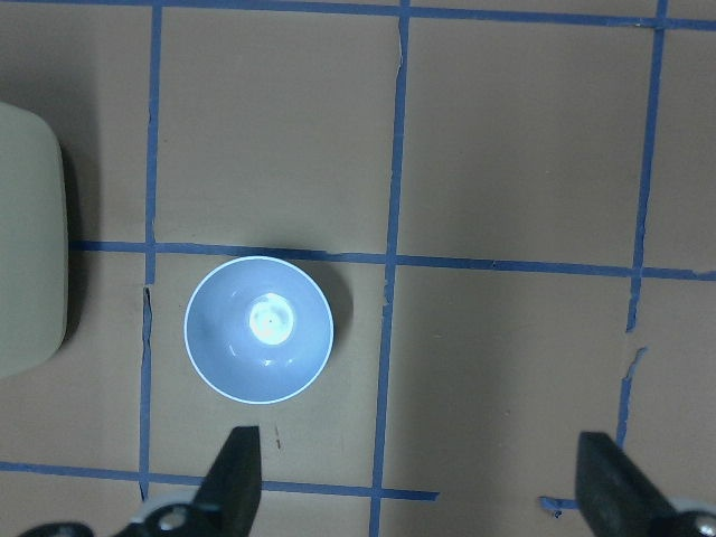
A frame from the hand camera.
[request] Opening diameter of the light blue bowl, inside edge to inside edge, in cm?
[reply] 12.6 cm.
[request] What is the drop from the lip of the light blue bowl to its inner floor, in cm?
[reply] 4.7 cm.
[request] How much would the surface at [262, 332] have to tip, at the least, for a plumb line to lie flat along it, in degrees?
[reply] 90 deg.
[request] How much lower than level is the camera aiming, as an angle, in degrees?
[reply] 85 deg.
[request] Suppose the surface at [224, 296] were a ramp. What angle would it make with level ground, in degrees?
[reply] 50 deg.
